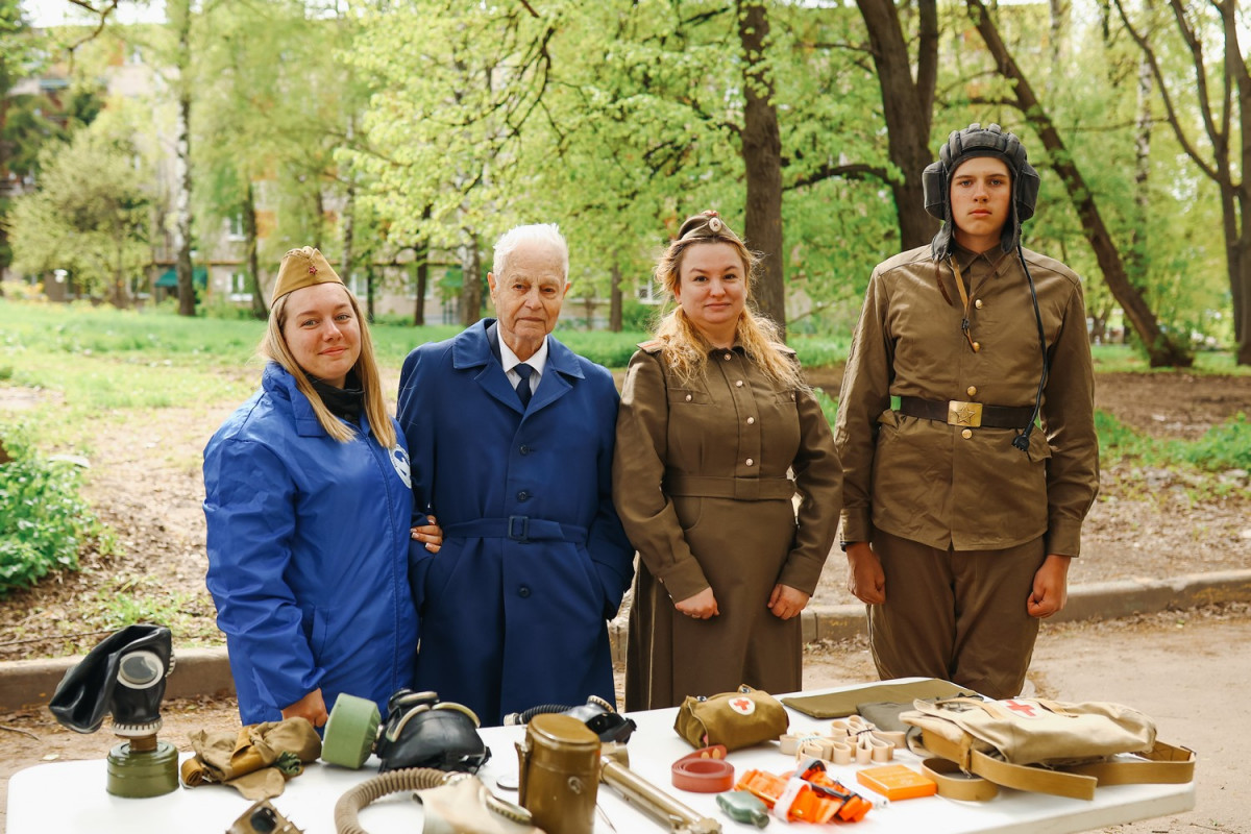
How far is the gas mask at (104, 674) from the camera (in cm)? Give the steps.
Endpoints: (55, 689), (165, 688)
Actual span ≈ 20.5 cm
Span in pixels = sqrt((165 - 55)^2 + (689 - 688)^2) = 110 px
Focal length ≈ 1060 px
Depth = focal length * actual span / span in pixels = 1060 * 20.5 / 110 = 197.5 cm
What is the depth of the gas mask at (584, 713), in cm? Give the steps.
Endpoints: (508, 715), (631, 737)
Actual span ≈ 27.5 cm
Span in pixels = sqrt((631 - 508)^2 + (737 - 715)^2) = 125 px
Depth = focal length * actual span / span in pixels = 1060 * 27.5 / 125 = 233.2 cm
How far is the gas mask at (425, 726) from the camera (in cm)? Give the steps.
Endpoints: (374, 751), (489, 752)
Actual span ≈ 23.1 cm
Span in pixels = sqrt((489 - 374)^2 + (752 - 751)^2) = 115 px
Depth = focal length * actual span / span in pixels = 1060 * 23.1 / 115 = 212.9 cm
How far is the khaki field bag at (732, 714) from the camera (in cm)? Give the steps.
Endpoints: (676, 732), (785, 709)
Actual span ≈ 25.0 cm
Span in pixels = sqrt((785 - 676)^2 + (732 - 709)^2) = 111 px
Depth = focal length * actual span / span in pixels = 1060 * 25.0 / 111 = 238.7 cm
